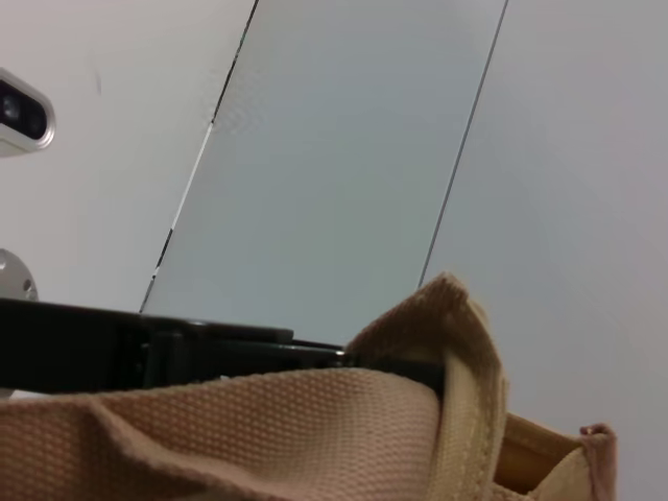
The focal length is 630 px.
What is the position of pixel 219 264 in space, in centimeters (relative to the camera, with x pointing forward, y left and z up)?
(80.7, 15.5, -1.6)

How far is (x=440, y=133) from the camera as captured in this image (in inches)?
25.66

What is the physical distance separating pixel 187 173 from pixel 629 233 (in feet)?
1.92

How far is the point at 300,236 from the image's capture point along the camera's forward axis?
0.74 metres

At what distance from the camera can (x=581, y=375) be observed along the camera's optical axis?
20.06 inches

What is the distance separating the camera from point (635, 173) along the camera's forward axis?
0.53 metres

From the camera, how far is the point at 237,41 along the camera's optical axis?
91.7 cm

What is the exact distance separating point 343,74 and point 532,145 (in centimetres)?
27.3

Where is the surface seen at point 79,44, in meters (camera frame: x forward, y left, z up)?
(0.743, 0.304, 0.242)

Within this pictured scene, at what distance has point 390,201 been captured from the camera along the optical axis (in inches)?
26.35

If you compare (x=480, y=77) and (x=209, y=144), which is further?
(x=209, y=144)

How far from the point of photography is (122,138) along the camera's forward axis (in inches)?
31.49

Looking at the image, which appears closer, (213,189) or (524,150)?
(524,150)

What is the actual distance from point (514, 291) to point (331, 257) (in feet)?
0.71

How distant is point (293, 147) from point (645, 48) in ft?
1.31

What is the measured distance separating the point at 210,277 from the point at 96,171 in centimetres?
18.8

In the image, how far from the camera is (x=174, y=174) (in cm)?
86.6

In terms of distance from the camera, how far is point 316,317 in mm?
692

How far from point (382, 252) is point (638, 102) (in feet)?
0.89

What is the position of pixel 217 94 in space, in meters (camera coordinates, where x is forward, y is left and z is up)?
(0.902, 0.175, 0.224)
